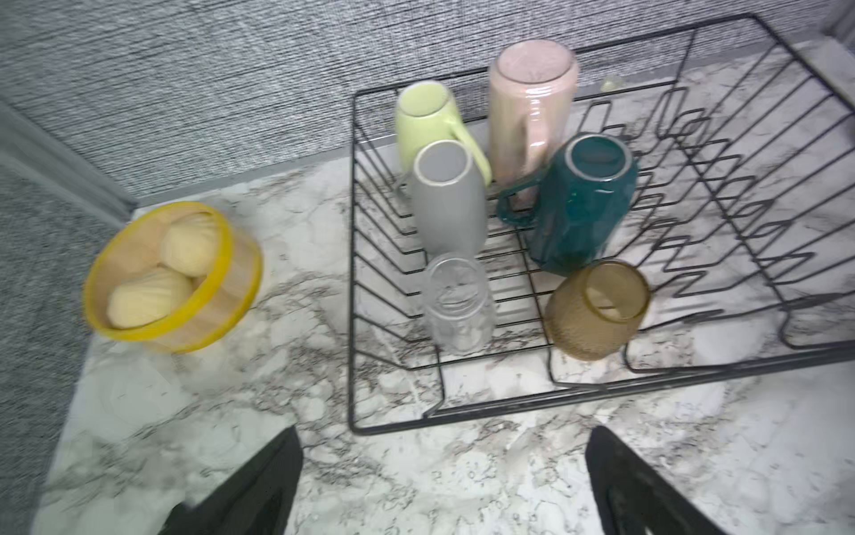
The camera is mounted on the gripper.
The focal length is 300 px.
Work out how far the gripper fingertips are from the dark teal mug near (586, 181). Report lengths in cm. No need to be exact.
about 20cm

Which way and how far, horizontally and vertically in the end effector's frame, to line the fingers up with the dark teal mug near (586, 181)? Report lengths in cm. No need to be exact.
right by 11cm, up by 5cm

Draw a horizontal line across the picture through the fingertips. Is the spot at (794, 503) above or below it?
below

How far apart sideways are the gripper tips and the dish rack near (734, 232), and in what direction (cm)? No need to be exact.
right by 33cm

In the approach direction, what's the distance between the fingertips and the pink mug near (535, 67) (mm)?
about 259mm

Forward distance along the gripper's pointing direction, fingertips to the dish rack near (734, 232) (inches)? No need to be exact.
about 10in

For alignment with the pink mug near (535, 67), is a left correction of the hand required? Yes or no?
no

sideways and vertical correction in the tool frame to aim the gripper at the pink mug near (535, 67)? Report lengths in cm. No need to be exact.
right by 9cm, up by 12cm

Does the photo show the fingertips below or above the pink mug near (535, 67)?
below

